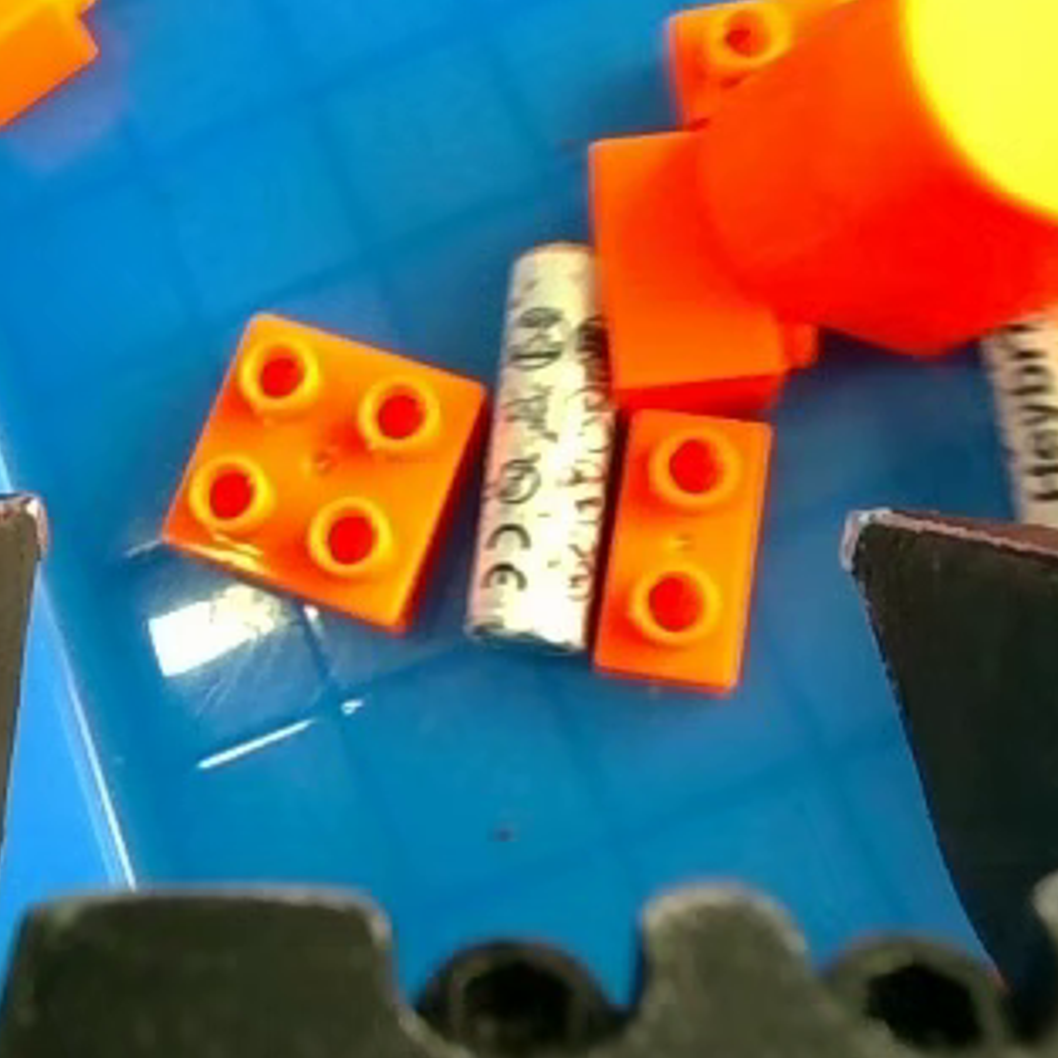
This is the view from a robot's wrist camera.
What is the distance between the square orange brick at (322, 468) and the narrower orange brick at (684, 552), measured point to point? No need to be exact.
42 mm.

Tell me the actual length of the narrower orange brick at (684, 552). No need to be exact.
30 mm.

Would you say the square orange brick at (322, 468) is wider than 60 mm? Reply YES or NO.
NO.

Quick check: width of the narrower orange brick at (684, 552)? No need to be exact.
16 mm.

